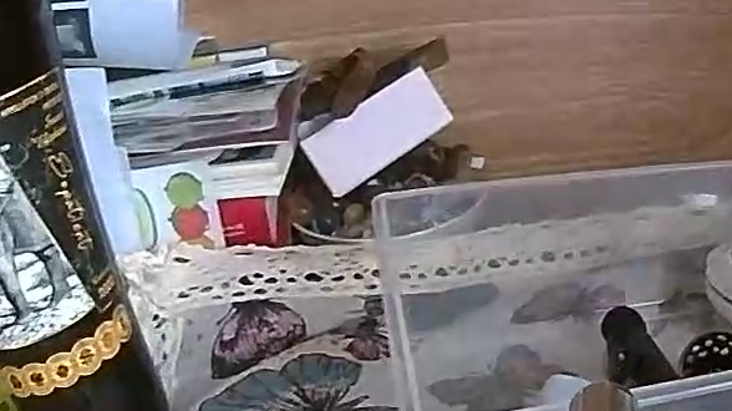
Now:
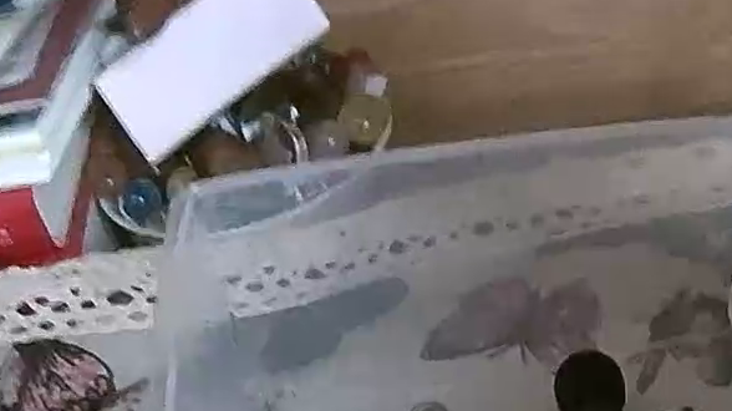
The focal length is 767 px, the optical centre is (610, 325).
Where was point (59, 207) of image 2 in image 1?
[274, 218]
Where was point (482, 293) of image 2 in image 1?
[549, 291]
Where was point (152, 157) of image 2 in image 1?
[335, 195]
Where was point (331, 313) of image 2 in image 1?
[449, 300]
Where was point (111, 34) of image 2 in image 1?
[319, 112]
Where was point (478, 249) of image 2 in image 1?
[546, 268]
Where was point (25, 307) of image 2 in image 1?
[245, 278]
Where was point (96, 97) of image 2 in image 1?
[299, 152]
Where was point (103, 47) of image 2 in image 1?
[309, 120]
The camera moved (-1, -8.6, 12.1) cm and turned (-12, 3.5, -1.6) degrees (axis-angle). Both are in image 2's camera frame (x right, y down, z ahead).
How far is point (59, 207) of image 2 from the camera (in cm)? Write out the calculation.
Same point in image 1: (274, 218)
Lens distortion: too large to triangulate
Estimated depth ≈ 17.7 cm
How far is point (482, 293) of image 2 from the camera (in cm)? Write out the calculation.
Same point in image 1: (549, 291)
Lens distortion: small
Without the rotation = (549, 291) rotated by (12, -3.5, 1.6) degrees = (502, 123)
Shift in y = 123 - 293 = -170 px
Pixels from centre = 123 - 325 = -202 px
Depth = (focal length × move down - pixels from centre × move ahead) / shift = (767 × (-8.6) - (-202) × 12.1) / (-170) = (-6596.2 - (-2444.2)) / (-170) = -4152 / (-170) = 24.4 cm
